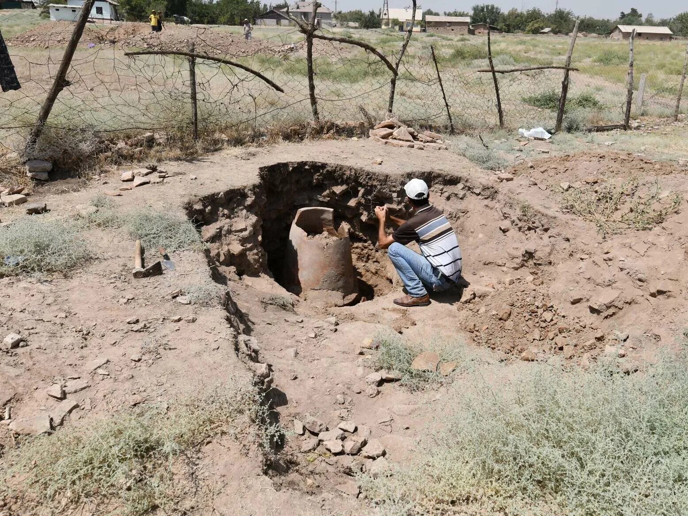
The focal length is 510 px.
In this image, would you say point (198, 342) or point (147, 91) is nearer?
point (198, 342)

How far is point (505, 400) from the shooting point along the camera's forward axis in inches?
109

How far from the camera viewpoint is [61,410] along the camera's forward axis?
2705 millimetres

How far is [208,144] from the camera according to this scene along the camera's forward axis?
294 inches

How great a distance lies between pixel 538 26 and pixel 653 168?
60.4m

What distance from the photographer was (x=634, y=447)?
7.59 feet

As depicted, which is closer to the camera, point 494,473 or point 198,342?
point 494,473

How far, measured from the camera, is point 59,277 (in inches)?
160

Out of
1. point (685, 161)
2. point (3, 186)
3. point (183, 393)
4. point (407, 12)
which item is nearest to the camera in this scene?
point (183, 393)

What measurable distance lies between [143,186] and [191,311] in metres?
2.75

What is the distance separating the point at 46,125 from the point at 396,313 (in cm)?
467

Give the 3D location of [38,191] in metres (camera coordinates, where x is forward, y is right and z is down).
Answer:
(5.77, -3.32, -0.72)

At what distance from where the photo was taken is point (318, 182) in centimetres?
713

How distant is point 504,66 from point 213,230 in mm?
16578

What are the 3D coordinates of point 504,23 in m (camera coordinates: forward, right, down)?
(63.32, 20.25, -29.59)

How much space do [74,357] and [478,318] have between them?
11.4ft

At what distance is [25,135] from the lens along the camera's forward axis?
635 centimetres

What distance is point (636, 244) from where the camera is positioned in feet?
16.3

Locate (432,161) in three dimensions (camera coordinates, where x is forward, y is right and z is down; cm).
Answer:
(736, 129, -141)

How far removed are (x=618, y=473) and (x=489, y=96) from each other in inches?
489

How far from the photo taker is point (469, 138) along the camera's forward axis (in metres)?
8.99

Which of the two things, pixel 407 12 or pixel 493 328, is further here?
pixel 407 12

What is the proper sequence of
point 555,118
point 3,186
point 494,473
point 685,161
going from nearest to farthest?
point 494,473
point 3,186
point 685,161
point 555,118
